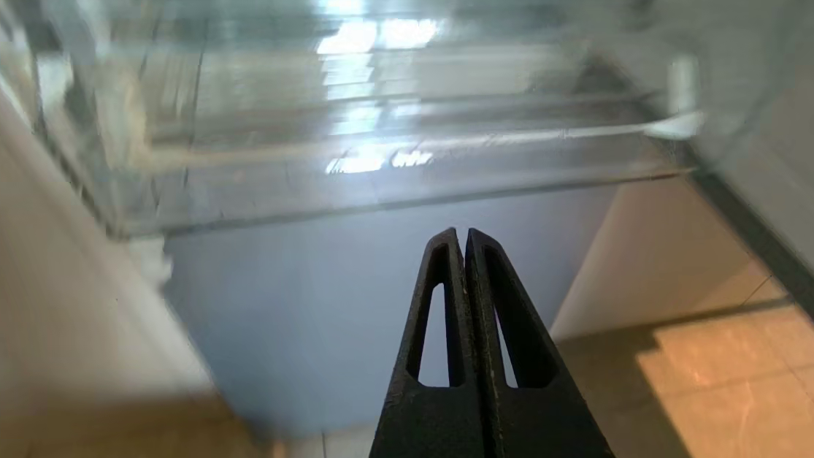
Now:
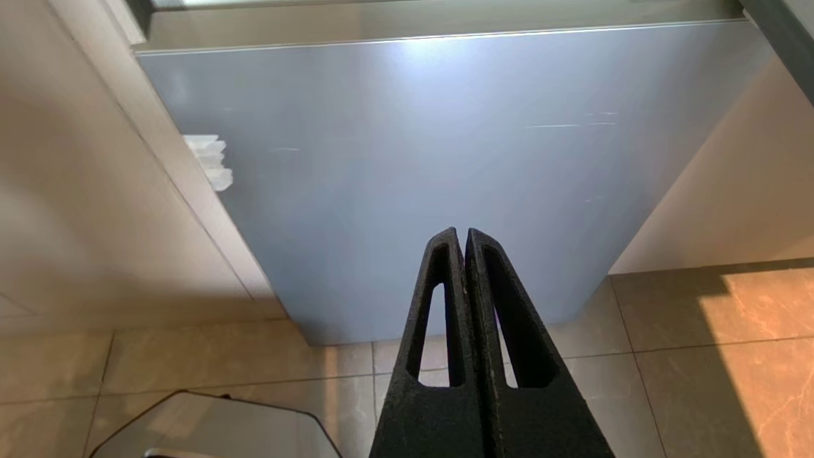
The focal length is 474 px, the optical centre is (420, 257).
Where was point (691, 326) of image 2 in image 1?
[632, 383]
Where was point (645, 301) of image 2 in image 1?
[587, 363]
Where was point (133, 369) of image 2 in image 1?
out of view
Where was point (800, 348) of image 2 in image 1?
[731, 393]
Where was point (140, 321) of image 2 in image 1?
[62, 438]
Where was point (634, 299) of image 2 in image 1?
[576, 362]
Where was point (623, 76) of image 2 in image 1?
[531, 156]
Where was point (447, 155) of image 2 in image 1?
[383, 234]
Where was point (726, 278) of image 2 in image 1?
[656, 334]
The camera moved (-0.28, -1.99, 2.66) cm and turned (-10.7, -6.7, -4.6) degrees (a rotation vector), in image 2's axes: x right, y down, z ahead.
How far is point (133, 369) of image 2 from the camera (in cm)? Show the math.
Same point in image 1: out of view, so can't triangulate
Estimated depth: about 104.8 cm
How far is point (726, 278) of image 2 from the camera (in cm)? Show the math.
Same point in image 1: (656, 334)
Lens distortion: small
With the camera's turn undone = (656, 334) rotated by (10.7, 6.7, 4.6) degrees = (721, 269)
Shift in y = 269 - 278 = -9 px, too small to triangulate
Estimated depth: about 118.9 cm
